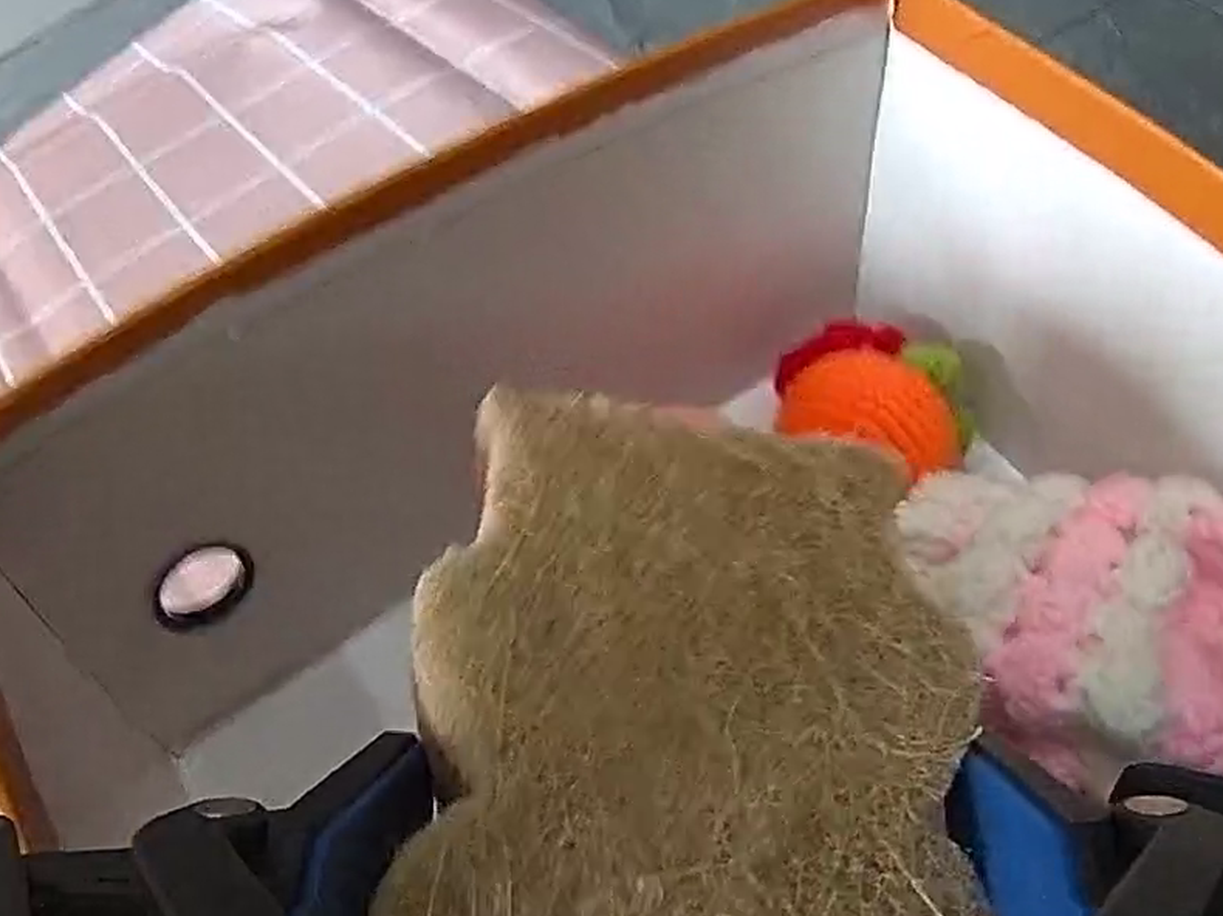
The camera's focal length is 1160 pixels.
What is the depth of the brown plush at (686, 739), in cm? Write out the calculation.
Actual size ~ 6.1 cm
Edge pixels: (428, 746), (971, 733)
Apparent size = sqrt((971 - 428)**2 + (746 - 733)**2) = 543 px
Distance = focal length * actual size / apparent size = 1160 * 6.1 / 543 = 13.0 cm
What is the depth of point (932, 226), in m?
0.26
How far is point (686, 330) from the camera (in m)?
0.26
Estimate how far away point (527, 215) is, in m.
0.20
